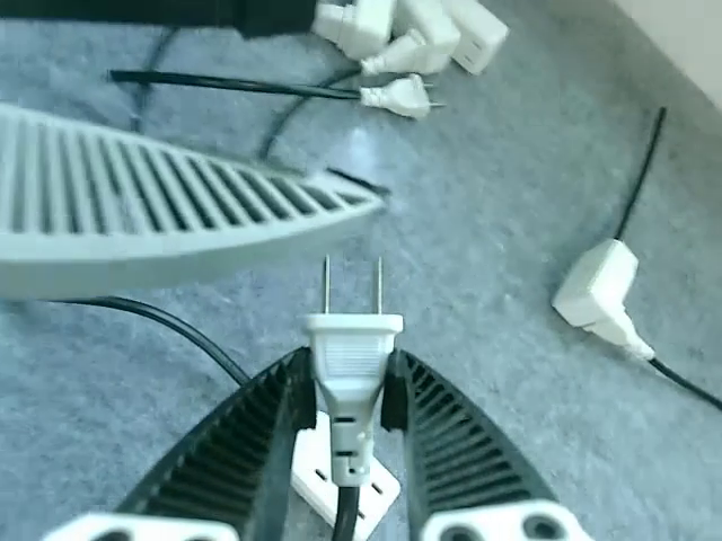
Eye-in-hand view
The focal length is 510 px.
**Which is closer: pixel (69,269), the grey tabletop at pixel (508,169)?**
Pixel (69,269).

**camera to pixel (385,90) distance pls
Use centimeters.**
27.6 centimeters.

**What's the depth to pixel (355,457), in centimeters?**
12.1 centimeters.

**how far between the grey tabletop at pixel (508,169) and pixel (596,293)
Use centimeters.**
9.0 centimeters.

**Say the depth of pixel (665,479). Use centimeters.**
27.6 centimeters.

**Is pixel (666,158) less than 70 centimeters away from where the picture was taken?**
Yes.

